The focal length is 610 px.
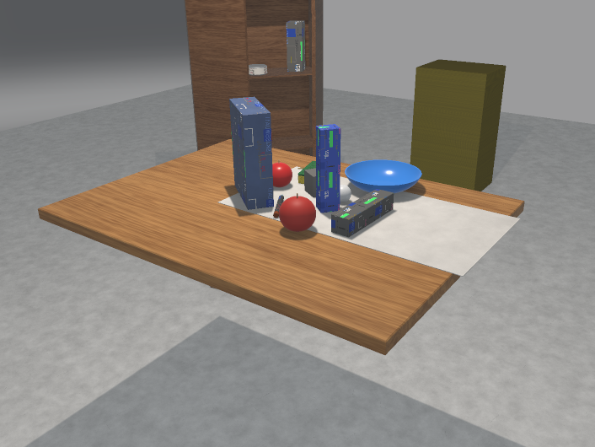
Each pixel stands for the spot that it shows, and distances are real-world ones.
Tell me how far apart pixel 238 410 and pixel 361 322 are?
4.052 ft

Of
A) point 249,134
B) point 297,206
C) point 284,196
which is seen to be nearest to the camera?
point 297,206

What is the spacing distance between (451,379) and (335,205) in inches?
44.28

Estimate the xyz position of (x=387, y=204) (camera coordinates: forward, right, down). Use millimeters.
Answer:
(1377, 204, -43)

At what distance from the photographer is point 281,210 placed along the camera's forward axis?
4.201 ft

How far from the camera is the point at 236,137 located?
144.4 centimetres

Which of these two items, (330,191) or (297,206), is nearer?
(297,206)

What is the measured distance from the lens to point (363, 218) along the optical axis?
130.6 centimetres

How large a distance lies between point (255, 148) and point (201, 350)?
4.160 feet

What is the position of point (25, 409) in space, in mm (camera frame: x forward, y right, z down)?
(2108, -945, 646)

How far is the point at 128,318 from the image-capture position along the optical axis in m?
2.617

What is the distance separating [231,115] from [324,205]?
325mm

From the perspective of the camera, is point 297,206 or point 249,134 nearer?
point 297,206

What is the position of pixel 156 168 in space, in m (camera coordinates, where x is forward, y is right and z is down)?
(1.706, -0.398, -0.156)

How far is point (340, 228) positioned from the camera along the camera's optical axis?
1.282m

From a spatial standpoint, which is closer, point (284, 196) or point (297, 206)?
point (297, 206)

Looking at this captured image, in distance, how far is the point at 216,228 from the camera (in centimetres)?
133.0

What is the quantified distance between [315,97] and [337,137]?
1048mm

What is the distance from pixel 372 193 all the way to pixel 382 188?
60 mm

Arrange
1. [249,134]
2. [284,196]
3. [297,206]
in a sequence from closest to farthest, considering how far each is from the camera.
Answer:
1. [297,206]
2. [249,134]
3. [284,196]

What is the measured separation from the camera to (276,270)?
1.156 m

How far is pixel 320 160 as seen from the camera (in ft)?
4.406

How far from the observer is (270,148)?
4.509 feet
